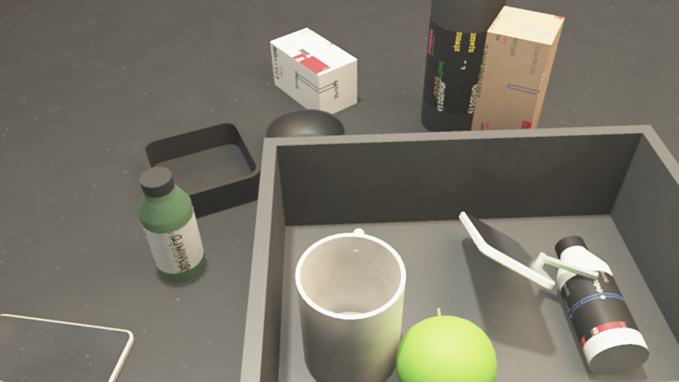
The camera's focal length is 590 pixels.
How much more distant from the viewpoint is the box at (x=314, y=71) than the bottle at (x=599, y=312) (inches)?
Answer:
10.5
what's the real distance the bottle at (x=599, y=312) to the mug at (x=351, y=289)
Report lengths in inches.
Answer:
8.8
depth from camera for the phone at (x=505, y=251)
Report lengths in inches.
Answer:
20.3
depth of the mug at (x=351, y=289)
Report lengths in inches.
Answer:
22.0
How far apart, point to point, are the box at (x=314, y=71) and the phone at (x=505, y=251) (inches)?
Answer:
15.4
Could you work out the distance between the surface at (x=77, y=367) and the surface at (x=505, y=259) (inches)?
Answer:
15.6
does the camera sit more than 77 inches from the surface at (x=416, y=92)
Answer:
no
